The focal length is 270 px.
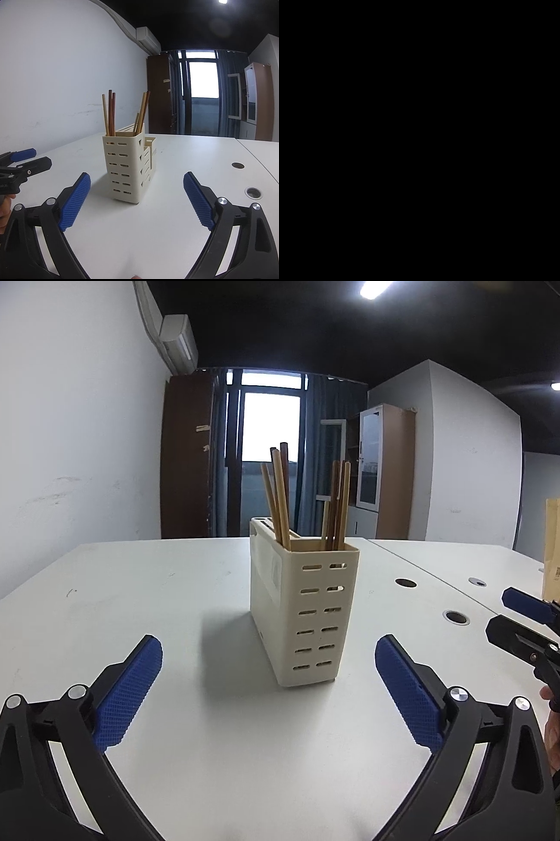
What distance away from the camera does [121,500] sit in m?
1.268

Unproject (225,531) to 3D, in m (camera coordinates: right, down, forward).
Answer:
(-0.675, -0.374, 3.241)

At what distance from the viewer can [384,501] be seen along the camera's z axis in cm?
222.7

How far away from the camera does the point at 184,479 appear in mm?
2050

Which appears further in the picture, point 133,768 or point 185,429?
point 185,429

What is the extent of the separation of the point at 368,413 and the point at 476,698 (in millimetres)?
2606

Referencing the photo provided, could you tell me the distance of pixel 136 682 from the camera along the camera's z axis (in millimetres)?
82

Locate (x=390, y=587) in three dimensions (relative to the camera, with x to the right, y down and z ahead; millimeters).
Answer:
(263, 63, 590)

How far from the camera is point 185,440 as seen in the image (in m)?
1.947

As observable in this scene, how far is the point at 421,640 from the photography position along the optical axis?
1.259 feet

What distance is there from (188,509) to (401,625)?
6.742ft

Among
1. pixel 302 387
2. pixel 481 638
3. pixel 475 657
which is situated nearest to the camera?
pixel 475 657

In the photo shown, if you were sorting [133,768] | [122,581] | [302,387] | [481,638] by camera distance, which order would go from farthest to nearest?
1. [302,387]
2. [122,581]
3. [481,638]
4. [133,768]

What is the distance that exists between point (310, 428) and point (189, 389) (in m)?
1.570

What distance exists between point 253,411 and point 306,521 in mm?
1525

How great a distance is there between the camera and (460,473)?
1965 mm

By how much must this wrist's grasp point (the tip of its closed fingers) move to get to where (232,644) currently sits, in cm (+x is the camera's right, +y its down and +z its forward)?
(-6.1, 8.2, 23.3)

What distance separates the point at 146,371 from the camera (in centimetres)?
127.9

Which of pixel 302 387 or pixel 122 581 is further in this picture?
pixel 302 387

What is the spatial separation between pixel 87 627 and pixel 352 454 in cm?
290.2

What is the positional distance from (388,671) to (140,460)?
72.60 inches

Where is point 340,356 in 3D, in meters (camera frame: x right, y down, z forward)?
(0.680, -2.236, 2.214)

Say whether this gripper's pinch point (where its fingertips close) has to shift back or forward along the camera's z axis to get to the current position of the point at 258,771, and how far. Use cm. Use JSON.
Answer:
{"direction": "forward", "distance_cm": 4.6}

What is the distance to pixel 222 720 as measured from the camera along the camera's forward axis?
23.2 cm

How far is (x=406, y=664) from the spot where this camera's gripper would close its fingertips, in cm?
7.0

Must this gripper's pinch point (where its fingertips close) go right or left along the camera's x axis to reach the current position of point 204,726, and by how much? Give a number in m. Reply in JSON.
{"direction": "left", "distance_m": 0.067}

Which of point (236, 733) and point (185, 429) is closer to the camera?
point (236, 733)
